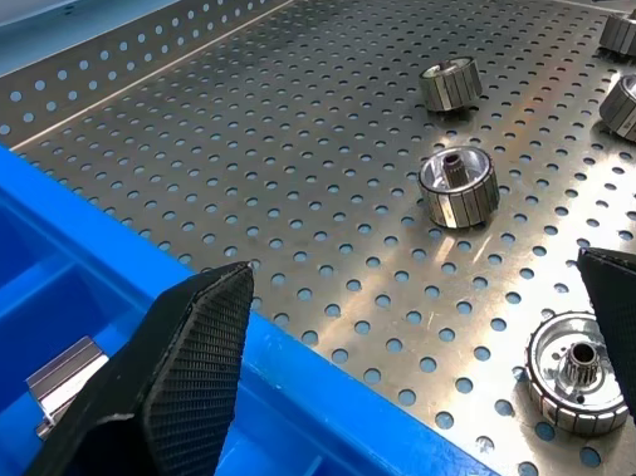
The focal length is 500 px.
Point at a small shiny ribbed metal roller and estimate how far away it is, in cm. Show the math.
Location: (450, 84)
Edge pixels: (421, 92), (479, 77)
Span in pixels = √((479 - 421)² + (92 - 77)²) = 60 px
True span ≈ 3.6 cm
Depth = focal length · true span / span in pixels = 500 · 3.6 / 60 = 30.0 cm
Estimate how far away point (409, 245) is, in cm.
23.3
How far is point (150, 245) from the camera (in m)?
0.16
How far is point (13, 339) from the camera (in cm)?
17.1
